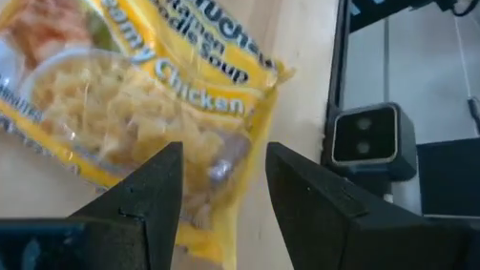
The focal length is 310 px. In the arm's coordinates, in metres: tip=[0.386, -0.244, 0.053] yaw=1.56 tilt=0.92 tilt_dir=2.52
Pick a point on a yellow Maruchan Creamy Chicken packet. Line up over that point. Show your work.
Yellow Maruchan Creamy Chicken packet: at (119, 69)
Where the gripper would land: (197, 161)
Gap right in the picture ≈ -0.034 m
Gap up in the picture ≈ 0.031 m
Picture right, in the arm's axes = (cos(yaw), sin(yaw)) = (cos(1.56), sin(1.56)) = (0.011, 1.000)
Picture up, in the arm's axes = (-sin(yaw), cos(yaw)) = (-1.000, 0.011)
Move = gap right × picture right + gap up × picture up = -0.034 × (0.011, 1.000) + 0.031 × (-1.000, 0.011) = (-0.031, -0.034) m
New position = tip + move = (0.386, -0.244) + (-0.031, -0.034) = (0.355, -0.278) m
Distance to move = √((-0.031)² + (-0.034)²) = 0.046 m
Lined up before the move (within 0.02 m)? 0.046 ≥ 0.02, so no
